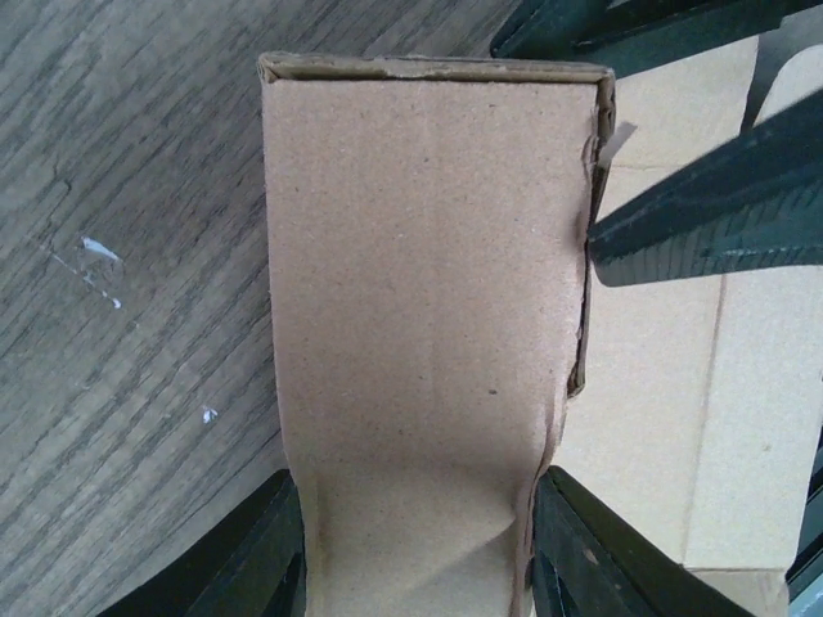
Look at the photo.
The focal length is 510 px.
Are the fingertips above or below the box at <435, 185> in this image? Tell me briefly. In the image, the fingertips are below the box at <435, 185>.
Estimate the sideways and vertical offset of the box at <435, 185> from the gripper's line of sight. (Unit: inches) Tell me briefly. The offset is 0.1 inches to the right and 2.2 inches up.
